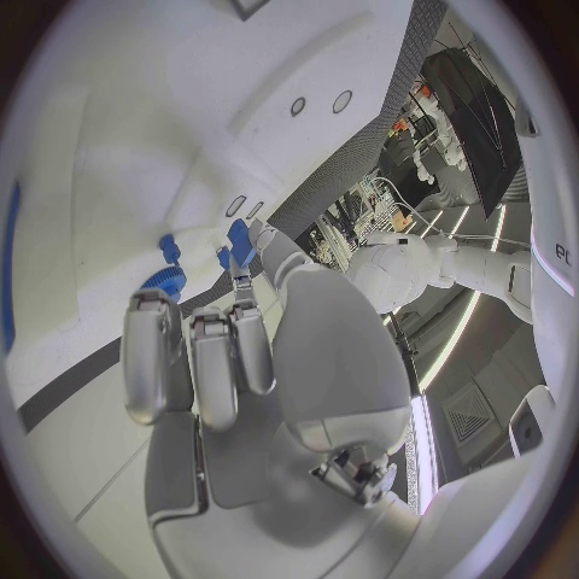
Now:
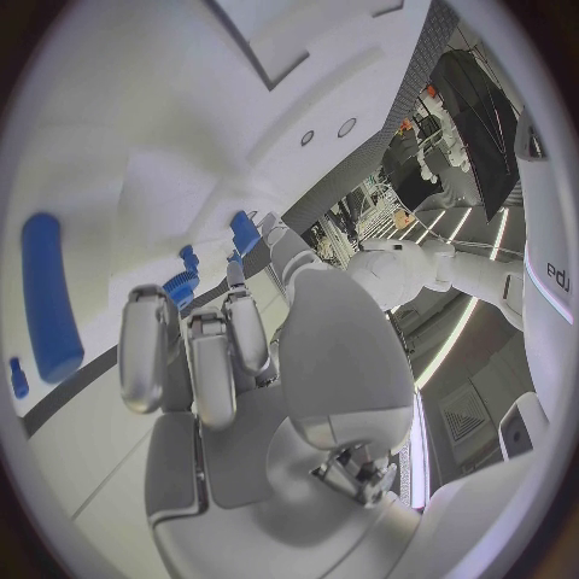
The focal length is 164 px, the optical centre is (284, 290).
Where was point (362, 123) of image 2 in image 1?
[358, 101]
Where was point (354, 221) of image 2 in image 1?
[352, 221]
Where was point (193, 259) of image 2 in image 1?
[173, 250]
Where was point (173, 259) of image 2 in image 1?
[152, 252]
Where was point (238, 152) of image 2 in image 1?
[216, 115]
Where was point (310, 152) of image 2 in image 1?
[302, 125]
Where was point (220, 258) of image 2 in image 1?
[208, 255]
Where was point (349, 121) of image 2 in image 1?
[344, 93]
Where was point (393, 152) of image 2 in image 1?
[390, 154]
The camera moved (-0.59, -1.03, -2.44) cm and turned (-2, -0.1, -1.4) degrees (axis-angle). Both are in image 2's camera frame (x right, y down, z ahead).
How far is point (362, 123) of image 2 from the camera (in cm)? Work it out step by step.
Same point in image 1: (358, 101)
Lens distortion: too large to triangulate
Estimated depth ≈ 13.0 cm
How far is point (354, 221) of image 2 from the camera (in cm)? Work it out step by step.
Same point in image 1: (352, 221)
Lens distortion: too large to triangulate
Estimated depth ≈ 70.0 cm
